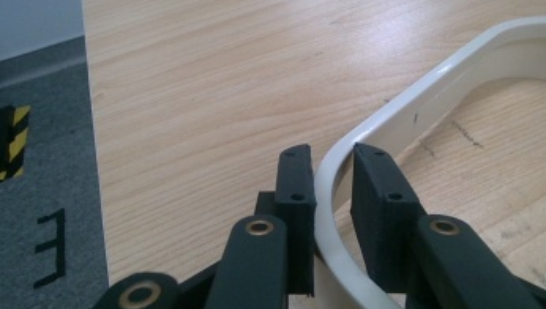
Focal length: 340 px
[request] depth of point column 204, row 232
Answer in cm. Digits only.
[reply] 14.6
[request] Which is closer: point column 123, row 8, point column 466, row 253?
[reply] point column 466, row 253
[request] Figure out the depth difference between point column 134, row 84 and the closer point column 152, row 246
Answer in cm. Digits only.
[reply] 7.1
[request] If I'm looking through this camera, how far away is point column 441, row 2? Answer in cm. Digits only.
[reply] 22.6
